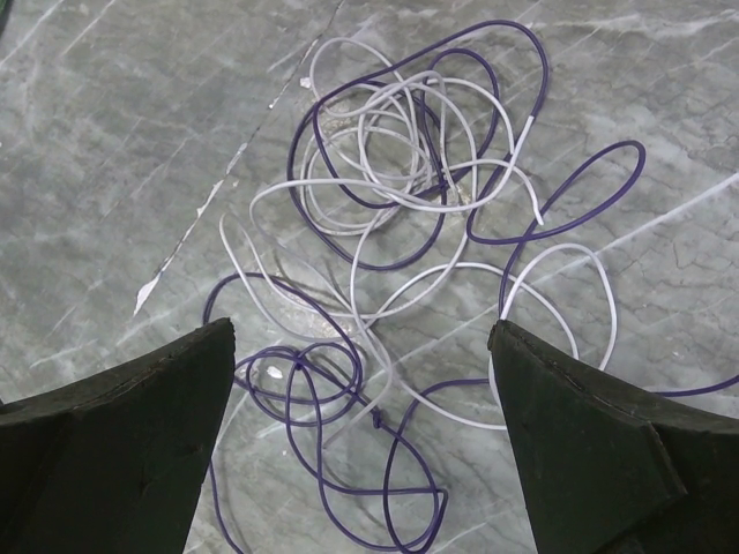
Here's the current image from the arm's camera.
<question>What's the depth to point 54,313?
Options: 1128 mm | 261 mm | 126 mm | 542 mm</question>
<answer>261 mm</answer>
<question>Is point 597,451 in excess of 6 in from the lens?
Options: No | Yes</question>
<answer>No</answer>
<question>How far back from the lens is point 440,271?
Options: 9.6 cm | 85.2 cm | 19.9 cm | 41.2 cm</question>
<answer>19.9 cm</answer>
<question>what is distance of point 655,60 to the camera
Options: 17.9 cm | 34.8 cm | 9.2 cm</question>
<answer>17.9 cm</answer>
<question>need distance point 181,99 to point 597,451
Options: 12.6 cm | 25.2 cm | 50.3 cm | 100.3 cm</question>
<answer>25.2 cm</answer>
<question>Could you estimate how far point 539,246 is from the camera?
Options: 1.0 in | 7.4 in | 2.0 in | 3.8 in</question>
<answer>7.4 in</answer>
